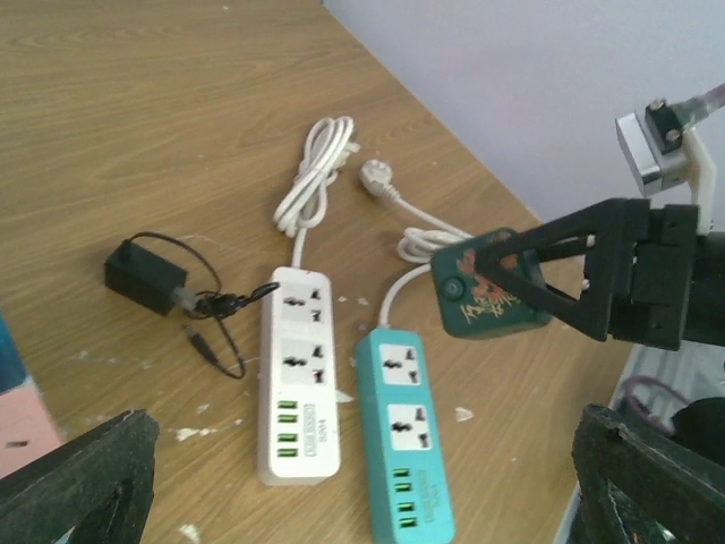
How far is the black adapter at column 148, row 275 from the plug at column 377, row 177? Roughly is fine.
Best guess: 26 centimetres.
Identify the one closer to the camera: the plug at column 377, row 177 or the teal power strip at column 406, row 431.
The teal power strip is the nearer one.
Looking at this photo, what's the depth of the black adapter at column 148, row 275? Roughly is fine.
It's 30 centimetres away.
